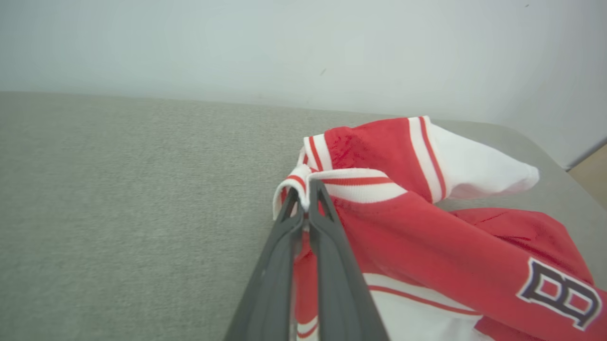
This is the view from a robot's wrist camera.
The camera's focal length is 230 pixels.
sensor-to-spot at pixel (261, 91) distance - 47 cm
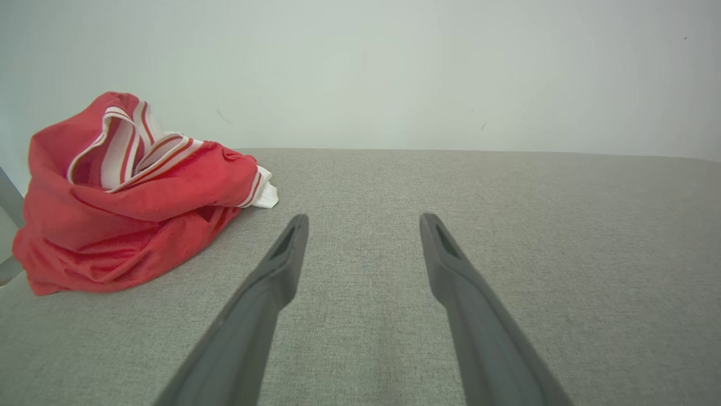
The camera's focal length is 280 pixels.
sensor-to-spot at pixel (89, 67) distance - 55 cm
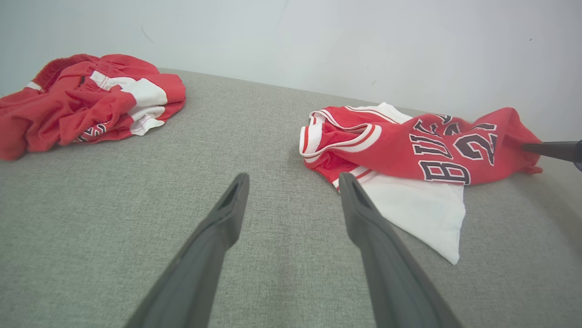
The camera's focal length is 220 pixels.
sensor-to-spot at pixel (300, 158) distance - 26 cm
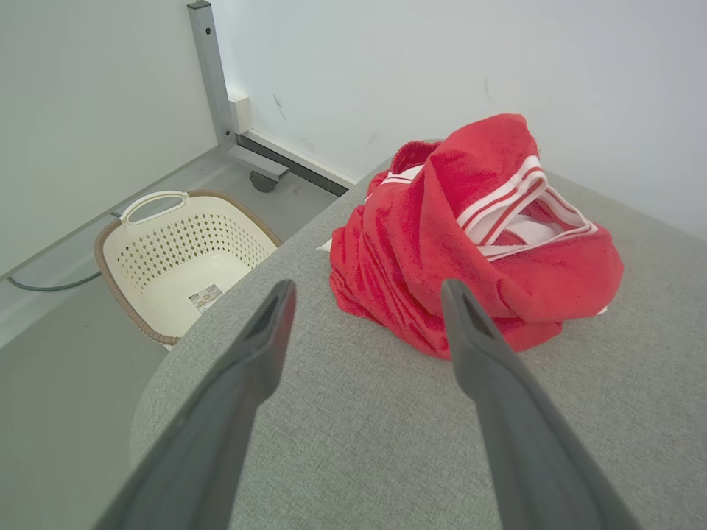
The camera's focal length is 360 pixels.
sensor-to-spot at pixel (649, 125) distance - 48 cm
